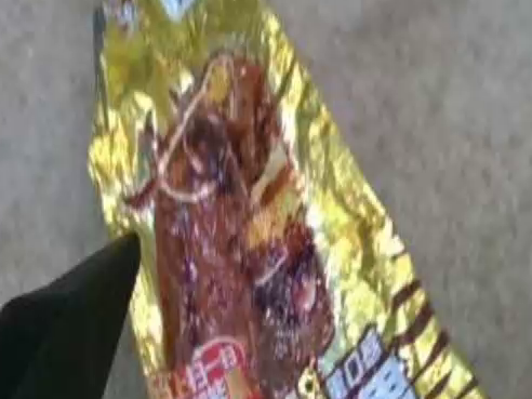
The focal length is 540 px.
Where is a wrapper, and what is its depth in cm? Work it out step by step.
Position in the image: (236, 199)
Endpoints: (132, 327), (374, 191)
Span in pixels = sqrt((374 - 132)**2 + (327 - 191)**2) = 278 px
Physical span ~ 7.3 cm
Distance = focal length * physical span / span in pixels = 540 * 7.3 / 278 = 14.2 cm
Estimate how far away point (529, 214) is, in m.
0.167
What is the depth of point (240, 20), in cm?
18.0
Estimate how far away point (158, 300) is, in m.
0.143
